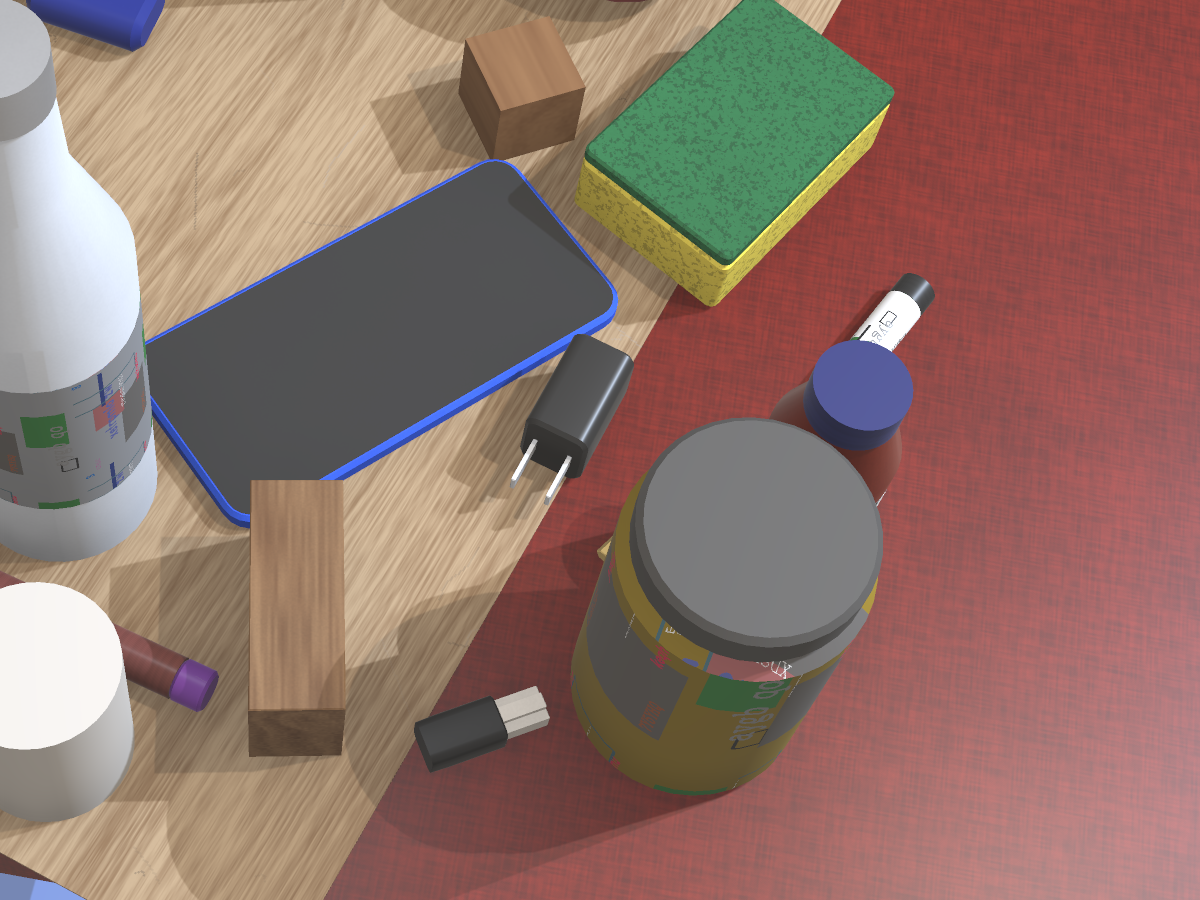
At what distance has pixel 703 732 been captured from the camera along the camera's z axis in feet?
2.11

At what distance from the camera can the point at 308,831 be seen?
2.221 ft

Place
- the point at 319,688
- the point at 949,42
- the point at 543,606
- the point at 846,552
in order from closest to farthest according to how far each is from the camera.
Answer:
the point at 846,552, the point at 319,688, the point at 543,606, the point at 949,42

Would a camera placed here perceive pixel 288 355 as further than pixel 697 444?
Yes

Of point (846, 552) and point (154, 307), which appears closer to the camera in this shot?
point (846, 552)

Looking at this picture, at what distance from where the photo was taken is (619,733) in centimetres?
67.2

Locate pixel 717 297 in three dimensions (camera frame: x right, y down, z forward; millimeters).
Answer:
(41, -54, 775)

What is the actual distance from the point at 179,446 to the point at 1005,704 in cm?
28.6

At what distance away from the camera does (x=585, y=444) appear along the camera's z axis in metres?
0.72

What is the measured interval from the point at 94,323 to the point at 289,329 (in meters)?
0.16

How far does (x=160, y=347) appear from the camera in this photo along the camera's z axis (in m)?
0.74

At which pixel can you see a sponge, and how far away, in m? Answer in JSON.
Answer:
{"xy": [732, 147], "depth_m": 0.772}

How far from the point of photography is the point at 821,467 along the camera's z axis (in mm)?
614

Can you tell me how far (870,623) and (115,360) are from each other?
0.886 ft

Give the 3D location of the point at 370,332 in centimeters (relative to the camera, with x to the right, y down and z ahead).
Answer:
(-7.8, -4.0, 74.9)

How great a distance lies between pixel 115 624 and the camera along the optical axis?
68.7 cm

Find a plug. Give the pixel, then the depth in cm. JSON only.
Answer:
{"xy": [575, 409], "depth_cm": 72.4}

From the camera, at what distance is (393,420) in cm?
73.5

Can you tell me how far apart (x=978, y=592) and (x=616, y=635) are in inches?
6.68
